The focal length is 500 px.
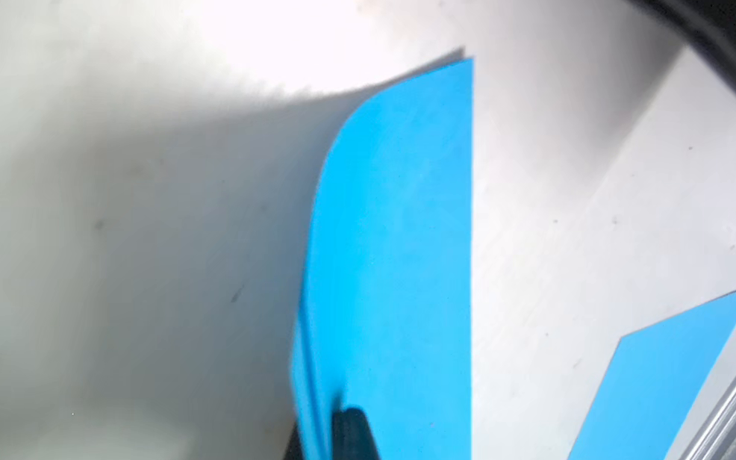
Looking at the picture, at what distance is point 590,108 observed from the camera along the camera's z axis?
0.103 meters

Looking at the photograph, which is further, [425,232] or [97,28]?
[425,232]

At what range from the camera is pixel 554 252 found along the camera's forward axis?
4.84 inches

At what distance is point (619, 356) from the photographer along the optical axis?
0.182 metres

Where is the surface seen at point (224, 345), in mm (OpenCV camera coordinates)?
(-22, 16, 78)

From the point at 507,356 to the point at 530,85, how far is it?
0.232 ft

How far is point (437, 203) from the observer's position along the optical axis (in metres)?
0.091

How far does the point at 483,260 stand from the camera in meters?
0.109

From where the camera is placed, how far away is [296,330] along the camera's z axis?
0.283 feet

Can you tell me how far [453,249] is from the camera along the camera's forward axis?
0.100 m

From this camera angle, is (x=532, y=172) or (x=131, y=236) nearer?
(x=131, y=236)

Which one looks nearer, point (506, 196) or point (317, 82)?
point (317, 82)

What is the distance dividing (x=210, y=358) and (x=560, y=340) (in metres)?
0.104

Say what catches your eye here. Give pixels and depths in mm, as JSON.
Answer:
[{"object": "paper", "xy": [397, 287], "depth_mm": 96}]

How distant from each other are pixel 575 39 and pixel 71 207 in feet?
0.276

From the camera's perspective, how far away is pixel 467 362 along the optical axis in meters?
0.124

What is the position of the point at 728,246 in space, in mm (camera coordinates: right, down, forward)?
(132, 4, 196)

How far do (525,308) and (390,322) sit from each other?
4.4 centimetres
